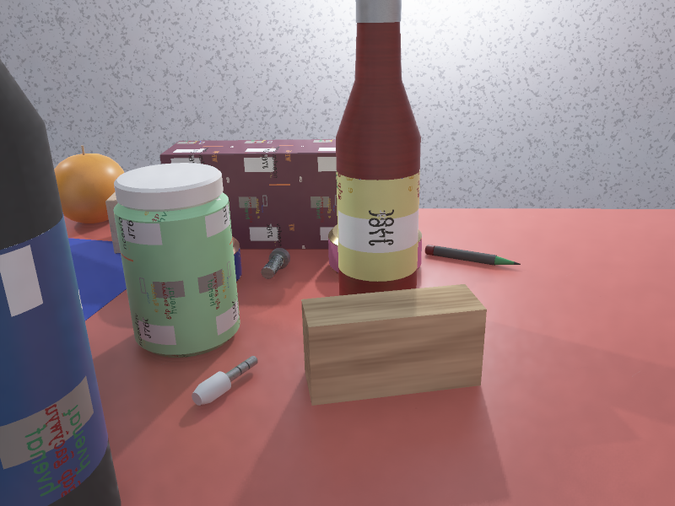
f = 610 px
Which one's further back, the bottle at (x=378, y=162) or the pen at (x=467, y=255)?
The pen is more distant.
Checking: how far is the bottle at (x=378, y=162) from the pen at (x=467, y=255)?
Looks like 19.5 cm.
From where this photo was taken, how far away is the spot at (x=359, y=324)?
I'd say 35.7 cm.
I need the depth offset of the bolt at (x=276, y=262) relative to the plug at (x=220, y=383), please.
16.7 cm, approximately.
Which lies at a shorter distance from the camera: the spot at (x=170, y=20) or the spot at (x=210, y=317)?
The spot at (x=210, y=317) is nearer the lens.
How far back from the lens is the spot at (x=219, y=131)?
Somewhere near 104.9 cm.
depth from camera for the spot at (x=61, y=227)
I'd say 23.9 cm.
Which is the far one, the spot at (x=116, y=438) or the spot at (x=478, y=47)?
The spot at (x=478, y=47) lies farther out.
